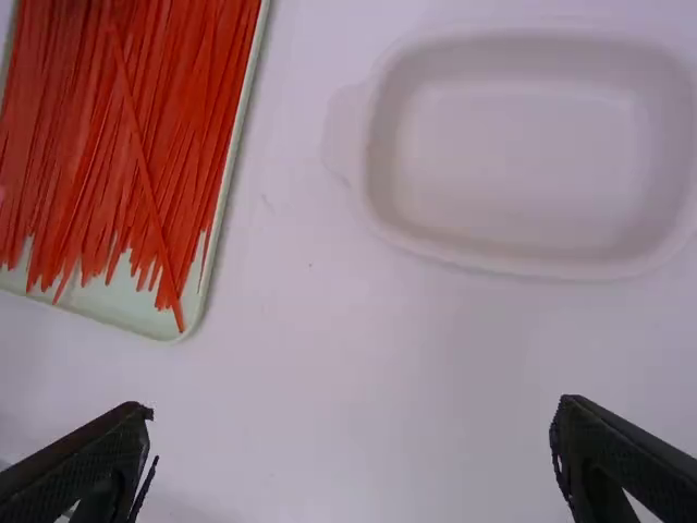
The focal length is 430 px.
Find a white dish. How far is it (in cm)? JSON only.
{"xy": [530, 153], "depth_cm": 27.9}
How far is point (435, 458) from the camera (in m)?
0.289
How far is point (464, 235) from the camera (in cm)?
28.6
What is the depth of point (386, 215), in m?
0.278
